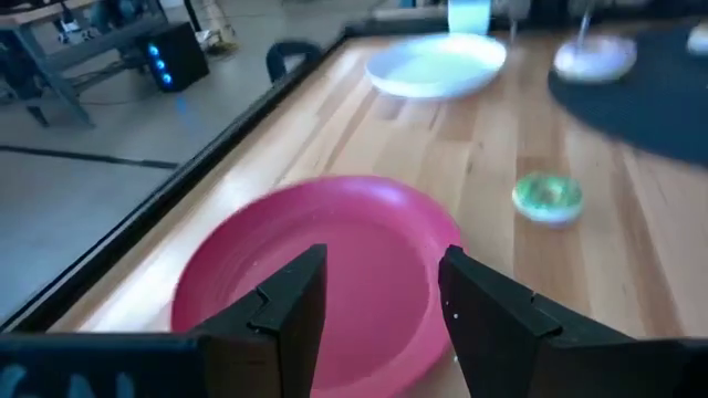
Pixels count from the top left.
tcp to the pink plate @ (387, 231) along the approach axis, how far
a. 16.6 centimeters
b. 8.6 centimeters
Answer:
a
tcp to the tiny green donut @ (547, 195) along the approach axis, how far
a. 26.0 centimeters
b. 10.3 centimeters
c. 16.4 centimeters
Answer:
c
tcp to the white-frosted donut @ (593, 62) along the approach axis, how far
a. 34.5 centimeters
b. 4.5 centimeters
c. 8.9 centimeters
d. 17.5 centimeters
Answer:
a
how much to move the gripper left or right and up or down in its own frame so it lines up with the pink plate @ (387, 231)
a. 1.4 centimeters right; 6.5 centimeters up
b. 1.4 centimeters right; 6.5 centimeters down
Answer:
b
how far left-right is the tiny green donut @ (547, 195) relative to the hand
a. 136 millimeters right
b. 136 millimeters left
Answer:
a
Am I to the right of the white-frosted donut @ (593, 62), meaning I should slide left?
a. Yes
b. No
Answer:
b
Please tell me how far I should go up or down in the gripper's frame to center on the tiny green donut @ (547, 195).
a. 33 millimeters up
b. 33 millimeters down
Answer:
b
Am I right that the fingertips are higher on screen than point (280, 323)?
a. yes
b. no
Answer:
a
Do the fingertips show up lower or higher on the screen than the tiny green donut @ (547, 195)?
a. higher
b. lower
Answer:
b
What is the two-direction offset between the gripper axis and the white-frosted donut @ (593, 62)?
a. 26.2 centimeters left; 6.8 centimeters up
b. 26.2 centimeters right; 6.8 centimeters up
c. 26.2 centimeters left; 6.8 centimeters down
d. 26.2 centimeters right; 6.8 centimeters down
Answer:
b
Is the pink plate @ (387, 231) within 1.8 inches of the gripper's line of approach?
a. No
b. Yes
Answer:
a
